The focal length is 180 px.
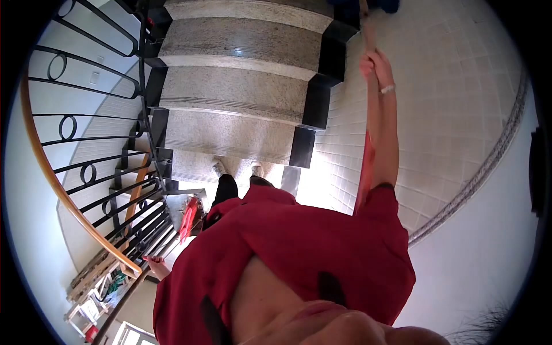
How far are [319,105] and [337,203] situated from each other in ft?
1.790

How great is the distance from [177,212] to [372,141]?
122.5 cm

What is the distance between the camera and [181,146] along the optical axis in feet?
3.590

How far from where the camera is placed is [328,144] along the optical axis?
961mm

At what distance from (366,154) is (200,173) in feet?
4.082

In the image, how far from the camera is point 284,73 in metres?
0.895

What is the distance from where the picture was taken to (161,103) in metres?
0.859

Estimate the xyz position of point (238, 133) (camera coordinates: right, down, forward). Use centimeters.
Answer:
(-24.2, -25.4, 112.5)

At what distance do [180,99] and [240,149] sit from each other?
0.516 m

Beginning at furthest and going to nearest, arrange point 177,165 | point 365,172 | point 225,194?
point 177,165
point 225,194
point 365,172

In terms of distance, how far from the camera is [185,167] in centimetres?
127.7

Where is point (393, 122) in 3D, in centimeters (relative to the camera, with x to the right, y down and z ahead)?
(25.1, -10.6, 30.3)

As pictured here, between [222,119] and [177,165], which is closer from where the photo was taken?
[222,119]

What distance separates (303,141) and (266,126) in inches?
10.39

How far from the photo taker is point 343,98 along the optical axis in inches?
31.61

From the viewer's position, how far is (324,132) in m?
1.036

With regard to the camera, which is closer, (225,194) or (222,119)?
(225,194)

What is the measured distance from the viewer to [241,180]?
132.9 centimetres

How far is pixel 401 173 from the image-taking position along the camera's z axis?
15.65 inches

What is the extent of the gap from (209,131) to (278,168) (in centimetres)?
60.7

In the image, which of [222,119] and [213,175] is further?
[213,175]

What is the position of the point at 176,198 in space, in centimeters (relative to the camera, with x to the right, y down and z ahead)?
(-65.9, 17.3, 103.5)

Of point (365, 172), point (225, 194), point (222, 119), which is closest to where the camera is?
point (365, 172)
